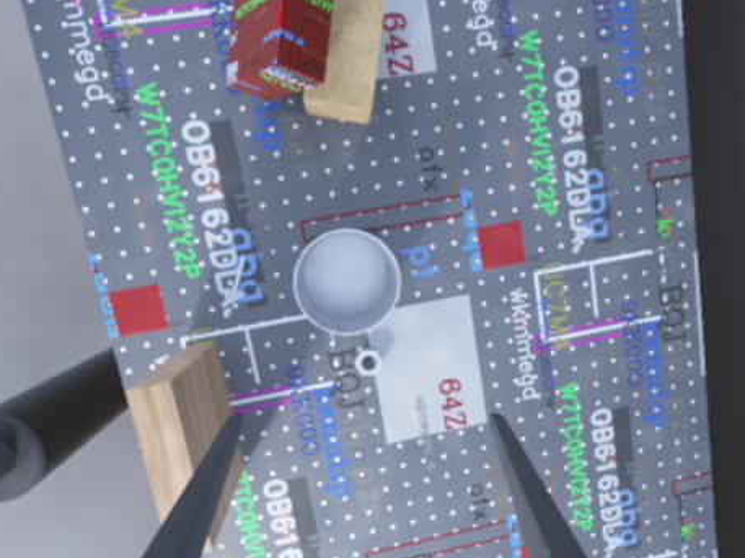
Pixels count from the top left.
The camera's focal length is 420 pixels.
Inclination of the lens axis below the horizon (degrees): 82
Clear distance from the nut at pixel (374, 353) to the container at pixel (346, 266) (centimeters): 3
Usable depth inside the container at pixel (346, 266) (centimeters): 7
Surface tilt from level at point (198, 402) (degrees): 90
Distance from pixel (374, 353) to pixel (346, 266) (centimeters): 9
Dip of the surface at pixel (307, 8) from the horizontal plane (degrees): 36
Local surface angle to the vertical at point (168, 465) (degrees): 90
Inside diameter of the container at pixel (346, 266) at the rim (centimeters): 9
